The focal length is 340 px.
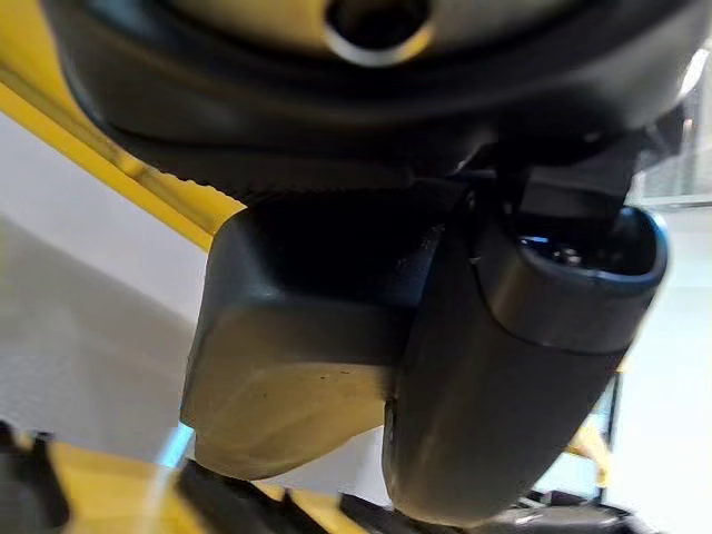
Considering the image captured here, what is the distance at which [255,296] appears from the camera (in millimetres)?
81

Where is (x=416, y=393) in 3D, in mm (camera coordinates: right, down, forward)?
(11, 27, 80)

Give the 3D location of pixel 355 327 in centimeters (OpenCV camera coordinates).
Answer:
(-0.4, 1.2, 8.3)

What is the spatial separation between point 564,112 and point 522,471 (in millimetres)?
82

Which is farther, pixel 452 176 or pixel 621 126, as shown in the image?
pixel 452 176

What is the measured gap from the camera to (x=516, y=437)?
77mm

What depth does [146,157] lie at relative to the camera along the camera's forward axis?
0.204 feet

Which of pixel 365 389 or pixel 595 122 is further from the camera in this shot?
pixel 365 389

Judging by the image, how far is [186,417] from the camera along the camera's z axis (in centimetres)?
12.3

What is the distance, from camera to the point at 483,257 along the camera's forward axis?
0.204ft

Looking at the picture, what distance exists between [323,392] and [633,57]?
0.097 metres

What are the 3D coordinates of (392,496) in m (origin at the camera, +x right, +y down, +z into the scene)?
(0.006, 0.066, 0.103)

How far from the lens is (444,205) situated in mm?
87

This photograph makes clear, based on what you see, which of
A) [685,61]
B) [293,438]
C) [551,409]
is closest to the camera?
[685,61]

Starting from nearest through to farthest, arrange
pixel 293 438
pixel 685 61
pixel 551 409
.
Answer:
1. pixel 685 61
2. pixel 551 409
3. pixel 293 438

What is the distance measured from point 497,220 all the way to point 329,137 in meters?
0.032

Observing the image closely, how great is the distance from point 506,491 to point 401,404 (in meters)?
0.039

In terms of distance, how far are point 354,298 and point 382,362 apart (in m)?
0.018

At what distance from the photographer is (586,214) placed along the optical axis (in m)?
0.057

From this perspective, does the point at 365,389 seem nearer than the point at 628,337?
No

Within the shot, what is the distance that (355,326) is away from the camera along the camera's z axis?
0.273 feet

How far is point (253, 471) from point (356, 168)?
16.3 centimetres

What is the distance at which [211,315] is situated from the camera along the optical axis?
0.294ft
